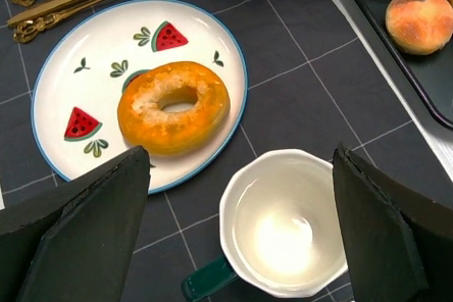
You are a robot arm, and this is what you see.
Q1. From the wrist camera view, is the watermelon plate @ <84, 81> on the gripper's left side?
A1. yes

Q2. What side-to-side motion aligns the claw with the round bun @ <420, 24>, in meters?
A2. 0.154 m to the right

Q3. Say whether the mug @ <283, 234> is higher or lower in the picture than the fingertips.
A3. lower

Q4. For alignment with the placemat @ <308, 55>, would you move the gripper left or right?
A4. right

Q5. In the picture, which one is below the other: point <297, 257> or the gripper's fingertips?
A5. point <297, 257>

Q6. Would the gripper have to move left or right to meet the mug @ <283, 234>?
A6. right

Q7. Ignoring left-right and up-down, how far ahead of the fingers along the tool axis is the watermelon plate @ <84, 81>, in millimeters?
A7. 192 mm

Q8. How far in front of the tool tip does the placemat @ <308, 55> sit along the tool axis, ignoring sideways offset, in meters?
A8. 0.213 m

